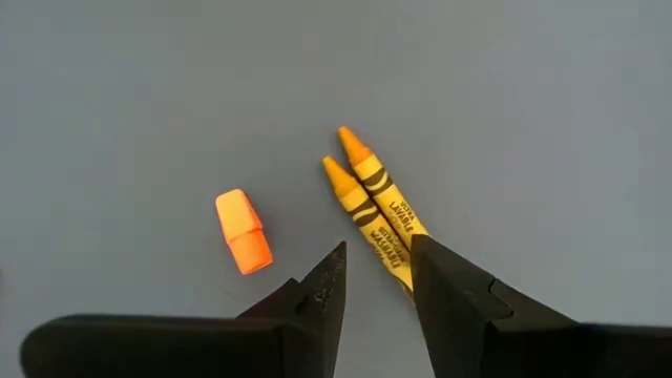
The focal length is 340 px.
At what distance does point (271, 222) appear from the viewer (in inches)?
4.25

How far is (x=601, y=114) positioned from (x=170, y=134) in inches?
6.43

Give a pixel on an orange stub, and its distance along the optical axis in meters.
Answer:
(242, 231), 0.100 meters

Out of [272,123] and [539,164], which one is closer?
[272,123]

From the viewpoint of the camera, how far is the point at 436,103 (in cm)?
12.1

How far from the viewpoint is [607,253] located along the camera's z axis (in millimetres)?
139

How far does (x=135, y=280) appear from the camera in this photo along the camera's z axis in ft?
0.33

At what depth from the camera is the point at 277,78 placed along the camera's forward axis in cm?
10.8

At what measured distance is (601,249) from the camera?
13.8 cm

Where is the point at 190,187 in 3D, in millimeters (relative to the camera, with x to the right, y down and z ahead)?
(-45, -1, 102)

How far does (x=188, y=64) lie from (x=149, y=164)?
0.03 m

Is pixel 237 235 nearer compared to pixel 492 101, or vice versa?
pixel 237 235

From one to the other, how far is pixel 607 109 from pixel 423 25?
3.43 inches

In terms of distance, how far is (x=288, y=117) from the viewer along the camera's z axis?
0.358 ft

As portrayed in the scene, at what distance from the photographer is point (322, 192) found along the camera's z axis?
0.11 m

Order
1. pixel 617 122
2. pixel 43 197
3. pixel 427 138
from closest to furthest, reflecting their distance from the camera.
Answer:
1. pixel 43 197
2. pixel 427 138
3. pixel 617 122

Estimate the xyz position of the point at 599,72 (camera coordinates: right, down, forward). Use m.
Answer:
(0.107, -0.049, 0.138)

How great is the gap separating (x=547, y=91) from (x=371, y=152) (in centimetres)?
7.9
